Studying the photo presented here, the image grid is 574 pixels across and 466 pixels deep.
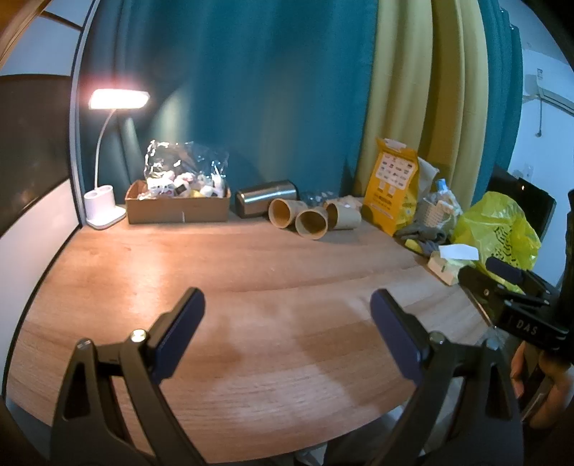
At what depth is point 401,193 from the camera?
1.755 ft

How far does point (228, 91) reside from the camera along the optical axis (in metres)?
0.457

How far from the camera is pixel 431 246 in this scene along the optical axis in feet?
1.601

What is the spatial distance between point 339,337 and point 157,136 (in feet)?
1.903

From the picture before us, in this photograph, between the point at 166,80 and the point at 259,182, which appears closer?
the point at 166,80

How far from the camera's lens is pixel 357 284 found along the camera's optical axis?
15.41 inches

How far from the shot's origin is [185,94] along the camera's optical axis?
417 mm

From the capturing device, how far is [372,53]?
491mm

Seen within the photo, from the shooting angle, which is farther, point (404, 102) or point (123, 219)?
point (404, 102)

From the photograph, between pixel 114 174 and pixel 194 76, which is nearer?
pixel 194 76

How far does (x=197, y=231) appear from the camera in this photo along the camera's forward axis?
0.459 meters

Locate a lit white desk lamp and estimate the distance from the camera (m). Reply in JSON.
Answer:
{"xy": [104, 212], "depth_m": 0.404}

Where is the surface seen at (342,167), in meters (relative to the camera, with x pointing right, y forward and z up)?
(0.185, 0.691, 0.214)

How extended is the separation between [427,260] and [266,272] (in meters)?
0.421

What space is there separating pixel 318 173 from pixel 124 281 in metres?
0.591

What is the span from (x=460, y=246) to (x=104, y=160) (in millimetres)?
908

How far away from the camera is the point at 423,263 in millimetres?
482

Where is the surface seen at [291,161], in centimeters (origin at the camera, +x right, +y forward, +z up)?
(1.6, 62.4, 20.8)

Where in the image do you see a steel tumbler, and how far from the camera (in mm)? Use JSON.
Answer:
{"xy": [266, 197], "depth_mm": 551}
